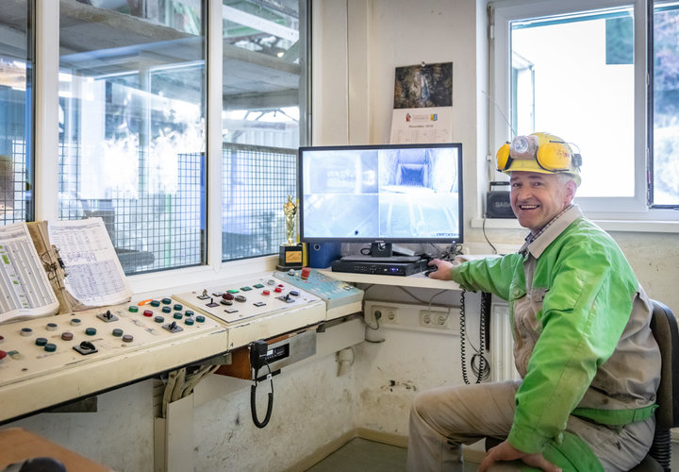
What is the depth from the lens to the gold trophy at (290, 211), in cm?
253.3
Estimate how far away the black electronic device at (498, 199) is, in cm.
259.8
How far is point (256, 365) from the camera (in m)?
1.79
